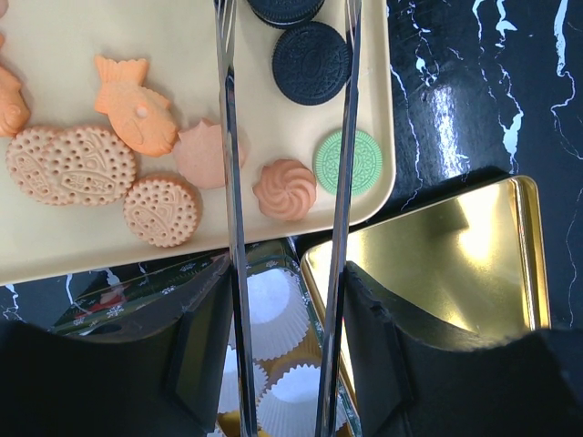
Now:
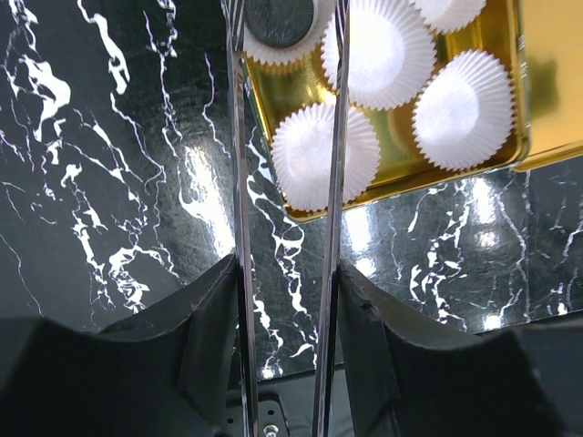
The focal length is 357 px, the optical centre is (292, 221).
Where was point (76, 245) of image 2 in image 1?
out of view
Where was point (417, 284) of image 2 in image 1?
out of view
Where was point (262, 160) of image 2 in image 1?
hidden
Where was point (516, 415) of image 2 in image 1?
on the gripper
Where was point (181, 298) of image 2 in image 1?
on the gripper
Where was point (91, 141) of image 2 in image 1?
out of view
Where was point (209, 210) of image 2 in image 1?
out of view
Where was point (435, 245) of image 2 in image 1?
out of view
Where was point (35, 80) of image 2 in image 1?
out of view
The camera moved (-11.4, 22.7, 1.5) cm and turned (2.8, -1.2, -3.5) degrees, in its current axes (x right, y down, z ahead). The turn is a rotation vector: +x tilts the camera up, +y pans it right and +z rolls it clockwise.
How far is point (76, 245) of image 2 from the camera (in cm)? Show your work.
Match in image 1: out of view, so can't triangulate
Estimated depth ~ 29.2 cm
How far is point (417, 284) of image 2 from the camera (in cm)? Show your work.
Match in image 1: out of view, so can't triangulate
Estimated depth ~ 31.8 cm
